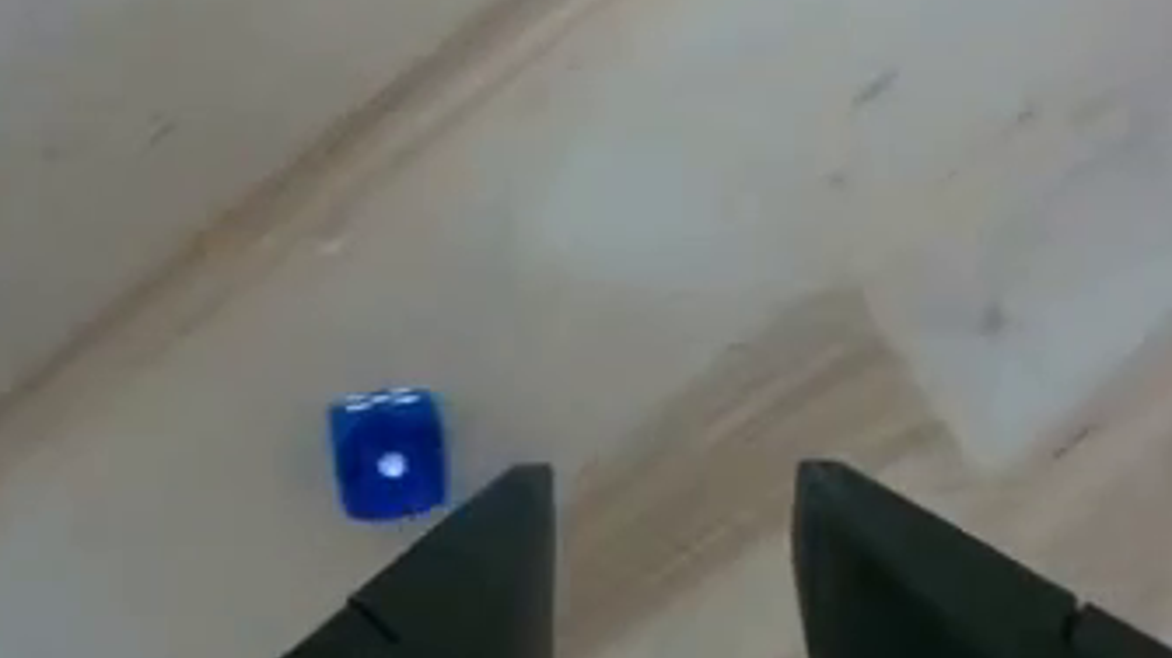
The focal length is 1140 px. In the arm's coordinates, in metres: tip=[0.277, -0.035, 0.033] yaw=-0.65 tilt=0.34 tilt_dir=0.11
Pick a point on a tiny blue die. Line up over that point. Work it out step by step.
Tiny blue die: at (386, 460)
Going straight down, the gripper lands at: (565, 402)
Error right in the image ≈ -0.025 m
Error up in the image ≈ -0.004 m
Image right, in the arm's axes = (cos(yaw), sin(yaw)) = (cos(-0.65), sin(-0.65)) = (0.796, -0.605)
Image up, in the arm's axes = (-sin(yaw), cos(yaw)) = (0.605, 0.796)
Move = error right × image right + error up × image up = -0.025 × (0.796, -0.605) + (-0.004) × (0.605, 0.796) = (-0.022, 0.012) m
Goal = tip + move = (0.277, -0.035) + (-0.022, 0.012) = (0.255, -0.023) m
Length of the move = √((-0.022)² + 0.012²) = 0.025 m
Already lined up (within 0.02 m)? 0.025 ≥ 0.02, so no
